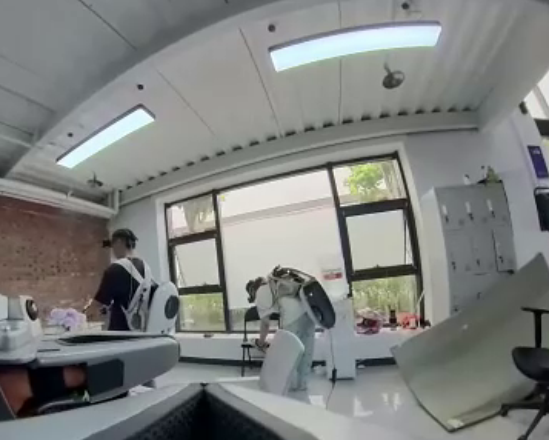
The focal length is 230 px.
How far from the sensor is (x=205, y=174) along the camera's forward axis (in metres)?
3.21

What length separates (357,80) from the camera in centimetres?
227.9

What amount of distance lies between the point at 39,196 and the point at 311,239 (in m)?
3.68

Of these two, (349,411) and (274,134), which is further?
(274,134)

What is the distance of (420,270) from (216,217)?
2883 millimetres

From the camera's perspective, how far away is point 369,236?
3.10 m

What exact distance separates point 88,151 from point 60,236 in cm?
175.5

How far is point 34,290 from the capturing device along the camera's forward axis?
73.11 inches

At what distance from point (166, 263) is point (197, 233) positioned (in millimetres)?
710

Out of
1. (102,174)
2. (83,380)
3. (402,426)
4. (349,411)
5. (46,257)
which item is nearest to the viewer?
(83,380)

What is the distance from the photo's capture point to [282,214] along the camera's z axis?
336.9cm

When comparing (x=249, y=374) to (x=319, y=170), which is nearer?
(x=249, y=374)

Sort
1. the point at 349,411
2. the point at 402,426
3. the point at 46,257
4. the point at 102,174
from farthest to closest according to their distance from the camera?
the point at 102,174 → the point at 46,257 → the point at 349,411 → the point at 402,426

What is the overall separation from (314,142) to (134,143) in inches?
86.15

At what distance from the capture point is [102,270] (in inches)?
121.78

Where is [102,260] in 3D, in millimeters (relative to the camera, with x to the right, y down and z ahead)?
(-2859, 585, 3145)

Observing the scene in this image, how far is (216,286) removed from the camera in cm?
325.3

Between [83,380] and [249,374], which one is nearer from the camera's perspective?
[83,380]

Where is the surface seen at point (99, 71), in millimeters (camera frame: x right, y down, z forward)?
(-1275, -1288, 1427)

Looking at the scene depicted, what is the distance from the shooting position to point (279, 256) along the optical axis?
324.2cm

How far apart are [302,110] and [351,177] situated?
114.9 centimetres

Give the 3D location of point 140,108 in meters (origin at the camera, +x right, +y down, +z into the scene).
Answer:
(-0.969, -0.920, 1.580)

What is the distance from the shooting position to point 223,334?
2.99 m
